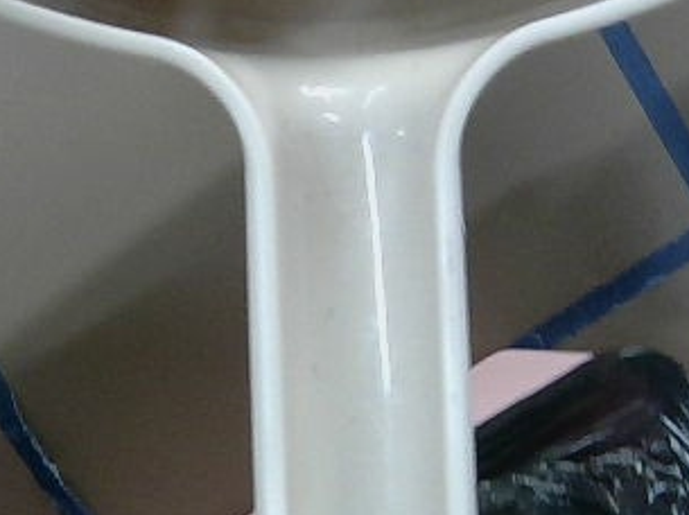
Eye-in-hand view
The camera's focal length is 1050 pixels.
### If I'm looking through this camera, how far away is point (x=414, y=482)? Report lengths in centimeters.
It's 14.4 centimeters away.

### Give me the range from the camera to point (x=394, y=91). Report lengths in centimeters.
The camera is 15.4 centimeters from point (x=394, y=91).

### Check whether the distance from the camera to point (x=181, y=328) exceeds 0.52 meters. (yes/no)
no

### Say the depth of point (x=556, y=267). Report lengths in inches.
Depth: 15.8 inches.

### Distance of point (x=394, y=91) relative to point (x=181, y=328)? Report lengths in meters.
About 0.238 meters apart.

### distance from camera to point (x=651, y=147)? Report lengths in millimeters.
The camera is 407 millimeters from point (x=651, y=147).

